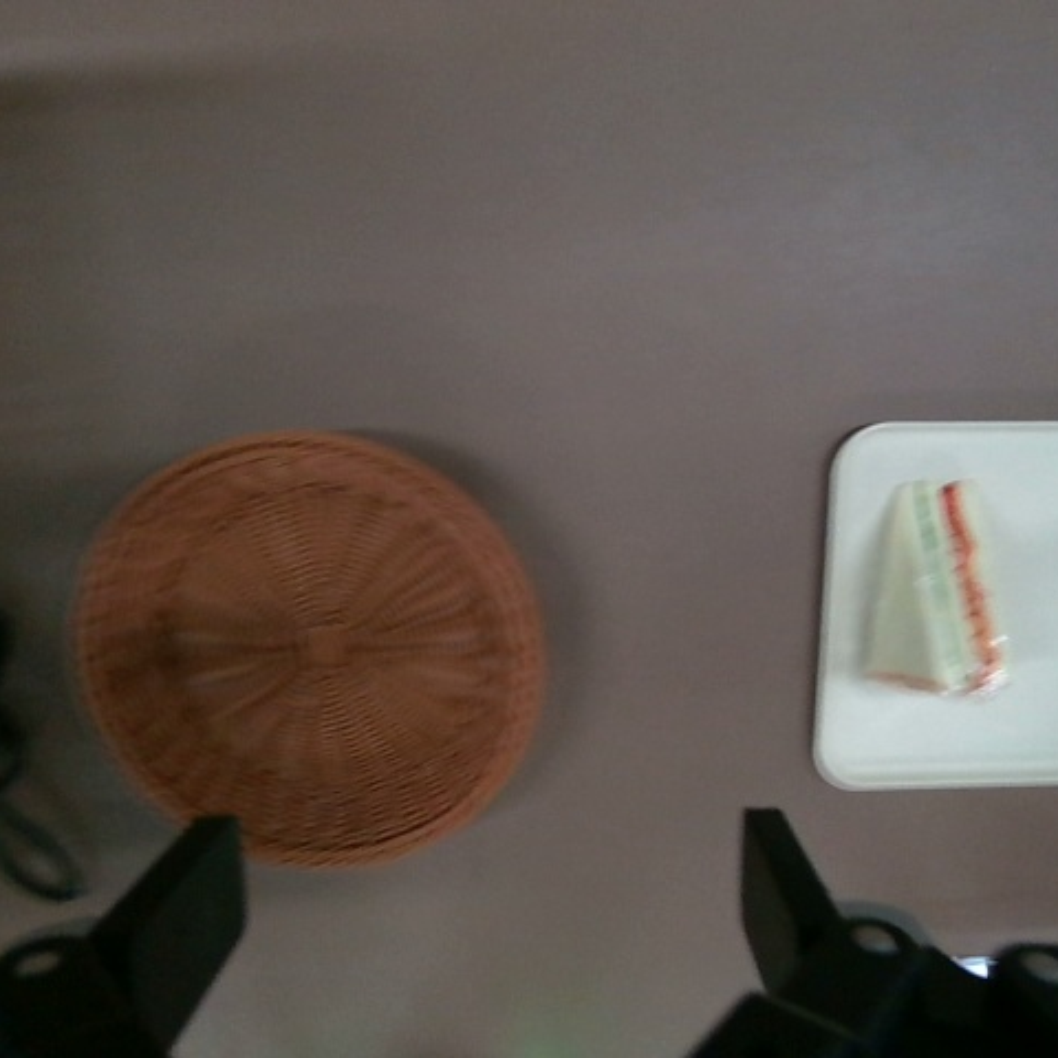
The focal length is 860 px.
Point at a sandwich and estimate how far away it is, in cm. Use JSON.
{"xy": [935, 589], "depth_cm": 58.0}
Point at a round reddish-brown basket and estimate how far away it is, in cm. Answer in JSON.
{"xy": [311, 640], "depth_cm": 58.0}
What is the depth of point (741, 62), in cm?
51.0
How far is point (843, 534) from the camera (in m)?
0.582
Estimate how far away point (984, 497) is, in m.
0.579
